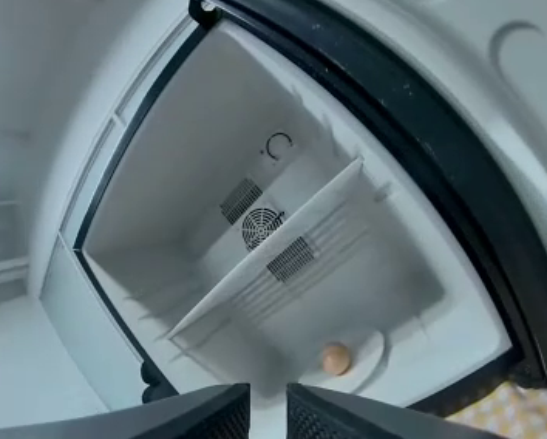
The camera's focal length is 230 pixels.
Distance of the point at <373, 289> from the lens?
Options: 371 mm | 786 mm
371 mm
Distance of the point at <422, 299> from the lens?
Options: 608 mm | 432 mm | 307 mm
307 mm
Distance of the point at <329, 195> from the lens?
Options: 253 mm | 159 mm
253 mm
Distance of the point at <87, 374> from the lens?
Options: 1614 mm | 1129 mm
1614 mm
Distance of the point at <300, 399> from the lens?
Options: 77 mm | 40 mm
77 mm
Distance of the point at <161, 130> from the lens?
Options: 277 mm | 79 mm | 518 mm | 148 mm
277 mm
